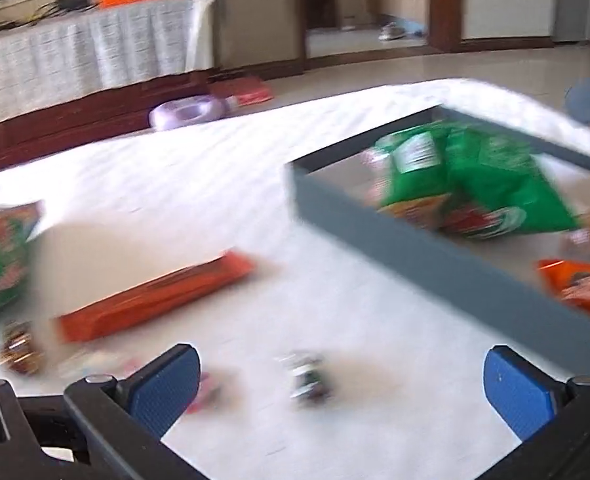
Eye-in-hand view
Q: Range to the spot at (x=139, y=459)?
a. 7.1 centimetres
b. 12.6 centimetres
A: a
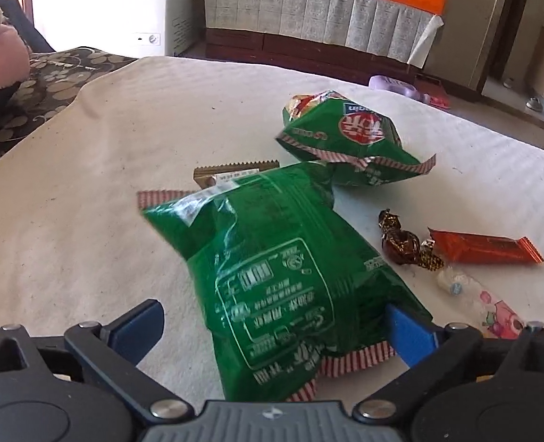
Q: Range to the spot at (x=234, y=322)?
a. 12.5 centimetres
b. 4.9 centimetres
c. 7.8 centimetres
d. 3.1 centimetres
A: a
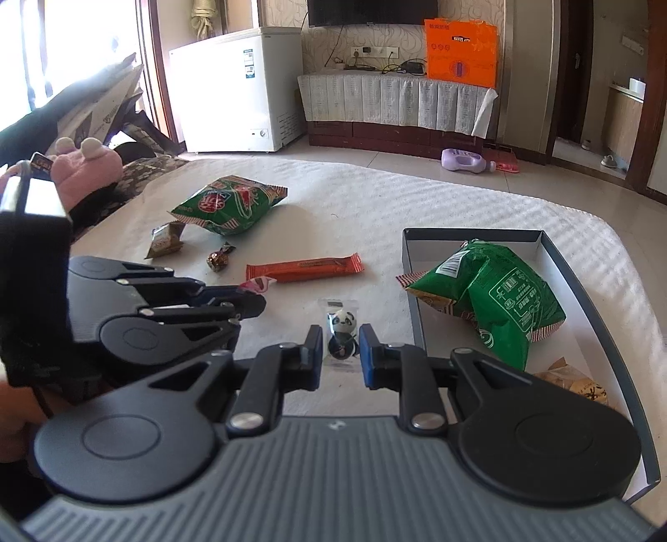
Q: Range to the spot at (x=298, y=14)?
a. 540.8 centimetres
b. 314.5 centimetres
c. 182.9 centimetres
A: c
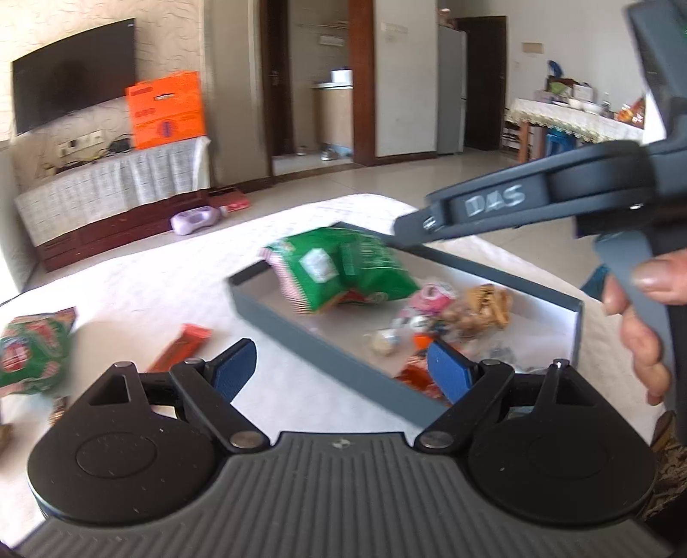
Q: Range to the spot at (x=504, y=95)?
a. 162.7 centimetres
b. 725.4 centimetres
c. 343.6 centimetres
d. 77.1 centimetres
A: c
